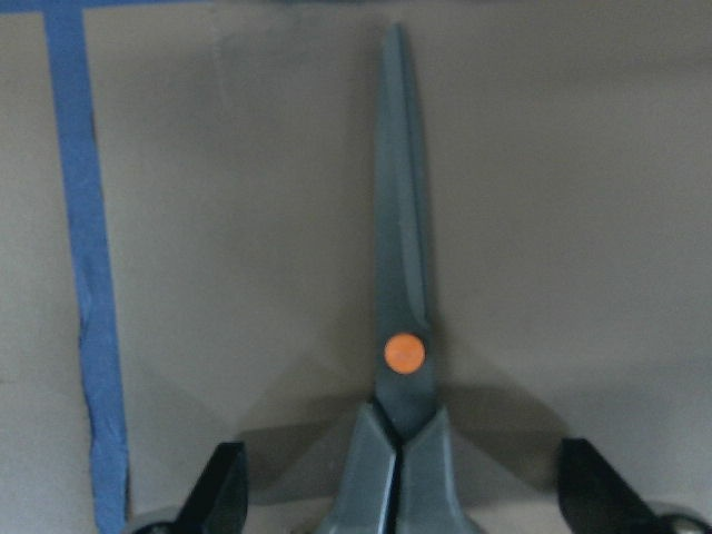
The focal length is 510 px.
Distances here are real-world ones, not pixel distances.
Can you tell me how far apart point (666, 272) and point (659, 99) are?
0.044 metres

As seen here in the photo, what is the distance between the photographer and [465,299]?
13.7 centimetres

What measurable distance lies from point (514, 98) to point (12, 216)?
13.4cm

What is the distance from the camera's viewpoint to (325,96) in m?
0.131

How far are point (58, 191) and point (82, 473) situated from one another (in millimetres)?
79

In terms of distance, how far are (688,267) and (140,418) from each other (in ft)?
0.503

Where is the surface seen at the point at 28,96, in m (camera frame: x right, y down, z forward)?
(-0.085, -0.044, 0.131)

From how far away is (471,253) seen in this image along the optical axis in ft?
0.444

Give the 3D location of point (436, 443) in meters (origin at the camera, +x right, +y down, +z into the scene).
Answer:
(0.020, 0.046, 0.133)

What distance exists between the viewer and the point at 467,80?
0.130 meters

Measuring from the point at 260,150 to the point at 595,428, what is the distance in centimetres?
11.7

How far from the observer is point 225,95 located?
131mm

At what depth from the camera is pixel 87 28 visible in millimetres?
129

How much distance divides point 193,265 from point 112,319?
2.7 centimetres

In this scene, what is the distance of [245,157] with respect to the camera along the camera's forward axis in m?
0.133

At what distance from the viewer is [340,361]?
140 mm

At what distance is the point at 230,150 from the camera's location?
13.3 cm

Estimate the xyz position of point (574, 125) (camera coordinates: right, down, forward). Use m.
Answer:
(0.054, -0.036, 0.131)
